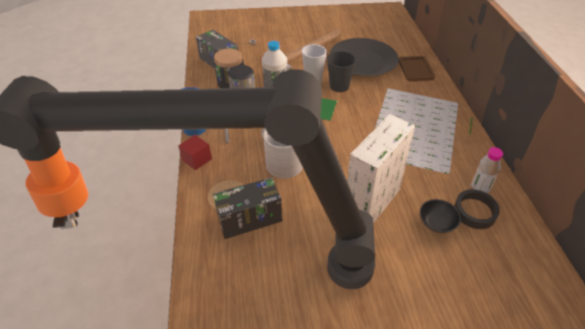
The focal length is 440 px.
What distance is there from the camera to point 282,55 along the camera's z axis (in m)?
1.200

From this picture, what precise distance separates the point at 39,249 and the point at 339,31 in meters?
1.427

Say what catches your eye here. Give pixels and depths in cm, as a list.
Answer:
- bowl (440, 215): 97.0 cm
- cube (195, 152): 105.2 cm

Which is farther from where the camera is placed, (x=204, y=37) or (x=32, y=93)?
(x=204, y=37)

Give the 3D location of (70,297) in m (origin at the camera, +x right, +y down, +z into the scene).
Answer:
(-0.799, 0.477, 1.692)

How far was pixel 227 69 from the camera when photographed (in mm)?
1238

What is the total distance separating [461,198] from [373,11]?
0.934 meters

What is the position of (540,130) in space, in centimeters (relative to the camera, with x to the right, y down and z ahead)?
(56.3, -7.8, 95.9)

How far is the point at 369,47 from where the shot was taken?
1.446 m

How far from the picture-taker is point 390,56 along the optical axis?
1.400 meters

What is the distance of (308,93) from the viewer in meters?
0.574

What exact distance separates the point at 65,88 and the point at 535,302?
8.325ft

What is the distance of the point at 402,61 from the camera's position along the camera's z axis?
139.9 cm

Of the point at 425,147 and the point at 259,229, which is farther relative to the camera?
the point at 425,147

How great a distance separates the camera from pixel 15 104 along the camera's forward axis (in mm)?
618

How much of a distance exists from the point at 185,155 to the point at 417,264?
586mm

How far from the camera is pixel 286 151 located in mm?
996
